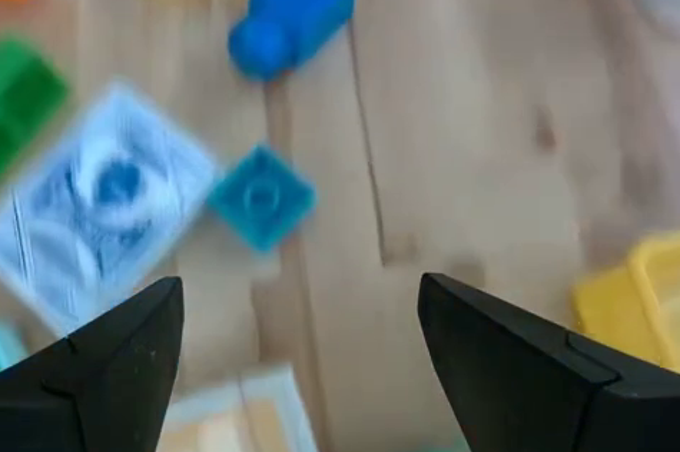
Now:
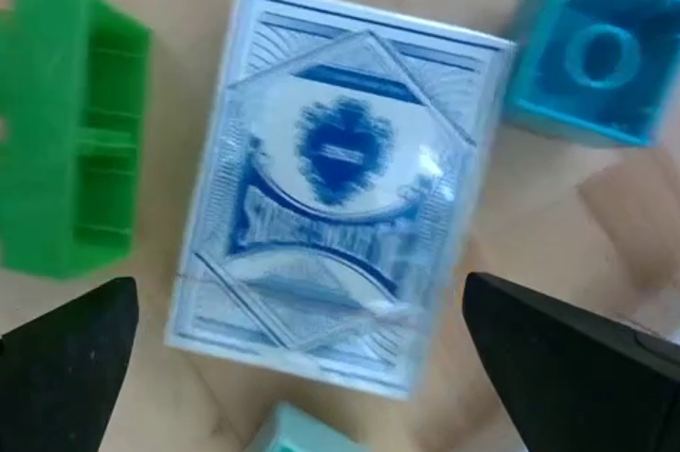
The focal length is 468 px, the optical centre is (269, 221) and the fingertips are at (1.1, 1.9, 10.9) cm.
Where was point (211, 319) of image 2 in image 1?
out of view
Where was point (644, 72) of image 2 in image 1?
[281, 206]
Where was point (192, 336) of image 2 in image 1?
out of view
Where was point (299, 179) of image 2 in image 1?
[88, 190]
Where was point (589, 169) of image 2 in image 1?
[261, 272]
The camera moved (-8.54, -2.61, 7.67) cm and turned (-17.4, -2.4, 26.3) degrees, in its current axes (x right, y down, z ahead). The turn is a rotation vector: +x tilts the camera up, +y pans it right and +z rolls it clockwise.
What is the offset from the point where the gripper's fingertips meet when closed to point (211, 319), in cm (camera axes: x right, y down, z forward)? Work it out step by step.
In image 1: out of view, so can't triangulate
Depth by eye: about 11.9 cm
Right of the camera = (x - centre x) * depth / focal length = (211 - 269) * 11.9 / 468 = -1.5 cm
Down from the camera = (y - centre y) * depth / focal length = (319 - 221) * 11.9 / 468 = 2.5 cm
Offset = (right, down, depth) - fingertips = (-1.5, 2.5, 11.9) - (1.1, 1.9, 10.9) = (-2.6, 0.6, 1.0) cm
Between the fingers? maybe
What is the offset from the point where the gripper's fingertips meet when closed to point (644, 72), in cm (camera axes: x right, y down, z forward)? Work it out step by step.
In image 1: (281, 206)
Lens distortion: small
Without the rotation = (281, 206) rotated by (17.4, 2.4, -26.3) degrees = (259, 54)
Parallax in x = 259 - 644 = -385 px
Pixels from centre = 259 - 269 = -10 px
Depth = (focal length * move right - pixels from centre * move ahead) / parallax = (468 * (-8.54) - (-10) * 7.67) / (-385) = (-3996.72 - (-76.7)) / (-385) = -3920.02 / (-385) = 10.2 cm
Right of the camera = (x - centre x) * depth / focal length = (644 - 269) * 10.2 / 468 = 8.2 cm
Down from the camera = (y - centre y) * depth / focal length = (72 - 221) * 10.2 / 468 = -3.2 cm
Offset = (right, down, depth) - fingertips = (8.2, -3.2, 10.2) - (1.1, 1.9, 10.9) = (7.1, -5.1, -0.7) cm
Between the fingers? no
